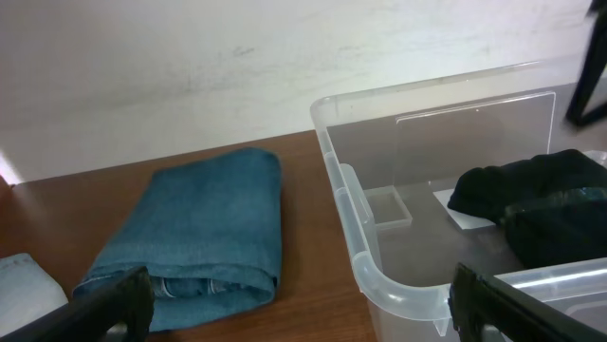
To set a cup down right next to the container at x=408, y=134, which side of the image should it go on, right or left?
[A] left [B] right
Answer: [B] right
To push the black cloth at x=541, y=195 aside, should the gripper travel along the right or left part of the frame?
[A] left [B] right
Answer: [B] right
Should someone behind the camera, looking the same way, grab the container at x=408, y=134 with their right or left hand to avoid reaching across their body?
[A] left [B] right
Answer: [B] right
